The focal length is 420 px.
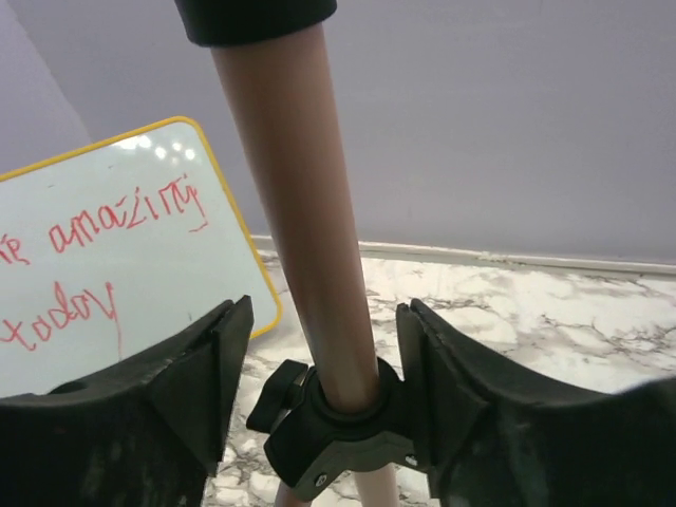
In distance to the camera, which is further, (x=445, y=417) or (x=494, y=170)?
(x=494, y=170)

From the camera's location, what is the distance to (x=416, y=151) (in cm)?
53.1

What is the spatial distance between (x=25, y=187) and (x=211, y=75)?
0.845ft

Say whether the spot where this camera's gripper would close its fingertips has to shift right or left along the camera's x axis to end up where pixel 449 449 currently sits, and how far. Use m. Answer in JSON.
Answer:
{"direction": "right", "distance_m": 0.030}

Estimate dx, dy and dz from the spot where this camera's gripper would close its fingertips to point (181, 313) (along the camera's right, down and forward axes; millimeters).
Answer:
(-182, 47, 335)

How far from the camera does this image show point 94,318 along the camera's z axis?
18.08 inches

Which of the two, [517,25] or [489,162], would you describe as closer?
[517,25]

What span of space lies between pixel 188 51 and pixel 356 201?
0.979 feet

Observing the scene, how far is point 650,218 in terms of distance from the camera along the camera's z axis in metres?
0.502

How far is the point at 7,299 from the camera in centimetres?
43.6

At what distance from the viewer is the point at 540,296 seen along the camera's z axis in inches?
20.49

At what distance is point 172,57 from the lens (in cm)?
54.0

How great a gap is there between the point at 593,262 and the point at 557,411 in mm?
587

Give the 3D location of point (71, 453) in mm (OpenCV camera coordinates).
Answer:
(-36, 27, 55)

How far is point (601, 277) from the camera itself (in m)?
0.530

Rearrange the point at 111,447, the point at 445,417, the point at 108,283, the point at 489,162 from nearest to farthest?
1. the point at 111,447
2. the point at 445,417
3. the point at 108,283
4. the point at 489,162

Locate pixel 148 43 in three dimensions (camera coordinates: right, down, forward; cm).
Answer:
(-25.3, -27.9, 53.6)

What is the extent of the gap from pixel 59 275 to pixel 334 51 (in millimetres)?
397

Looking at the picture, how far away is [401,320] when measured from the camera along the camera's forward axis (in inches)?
5.83

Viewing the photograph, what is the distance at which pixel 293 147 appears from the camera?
0.069 m

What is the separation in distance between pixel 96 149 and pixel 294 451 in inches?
18.10

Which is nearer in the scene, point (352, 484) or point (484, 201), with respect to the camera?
point (352, 484)

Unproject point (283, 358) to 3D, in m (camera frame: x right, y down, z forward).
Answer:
(-0.071, 0.125, 0.507)

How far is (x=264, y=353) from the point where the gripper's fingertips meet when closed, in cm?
39.2

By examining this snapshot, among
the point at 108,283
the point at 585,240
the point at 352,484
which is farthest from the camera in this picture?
the point at 585,240

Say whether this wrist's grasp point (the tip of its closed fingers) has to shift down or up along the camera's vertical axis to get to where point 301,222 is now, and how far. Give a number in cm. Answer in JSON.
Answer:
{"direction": "up", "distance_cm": 2.6}

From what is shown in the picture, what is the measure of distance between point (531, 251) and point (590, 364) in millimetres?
189
